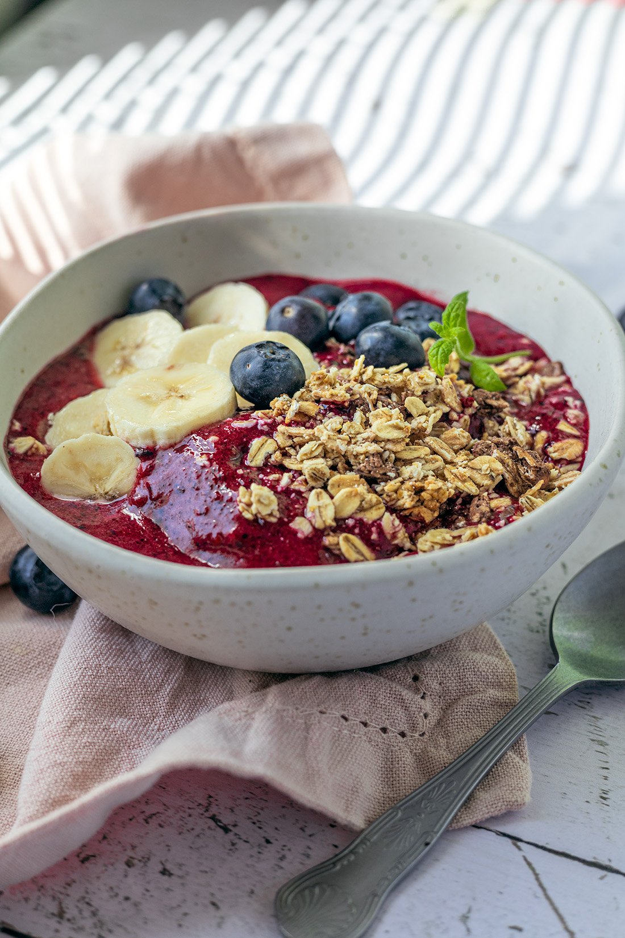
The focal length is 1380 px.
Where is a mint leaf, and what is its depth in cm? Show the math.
Location: (458, 324)
Edge pixels: (454, 297), (464, 357)
Apparent size = sqrt((464 - 454)^2 + (357 - 297)^2) = 61 px
Physical size: about 1.6 cm
Distance from the camera = focal length * physical size / apparent size = 1380 * 1.6 / 61 = 36.2 cm
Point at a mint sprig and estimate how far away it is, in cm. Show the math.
Location: (465, 347)
Edge pixels: (442, 313), (499, 390)
Apparent size = sqrt((499 - 442)^2 + (390 - 313)^2) = 96 px
Physical size: about 2.5 cm
Distance from the camera = focal length * physical size / apparent size = 1380 * 2.5 / 96 = 35.9 cm
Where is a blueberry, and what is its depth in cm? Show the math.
Location: (266, 372)
Edge pixels: (229, 375), (303, 369)
Apparent size = sqrt((303 - 229)^2 + (375 - 369)^2) = 74 px
Physical size: about 1.7 cm
Distance from the camera = focal length * physical size / apparent size = 1380 * 1.7 / 74 = 31.7 cm
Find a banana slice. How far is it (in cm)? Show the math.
Location: (169, 403)
Edge pixels: (109, 418), (233, 388)
Apparent size = sqrt((233 - 109)^2 + (418 - 388)^2) = 128 px
Physical size: about 3.1 cm
Distance from the camera = focal length * physical size / apparent size = 1380 * 3.1 / 128 = 33.4 cm
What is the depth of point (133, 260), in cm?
39.5
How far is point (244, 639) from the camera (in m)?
0.282
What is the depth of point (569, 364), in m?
0.364
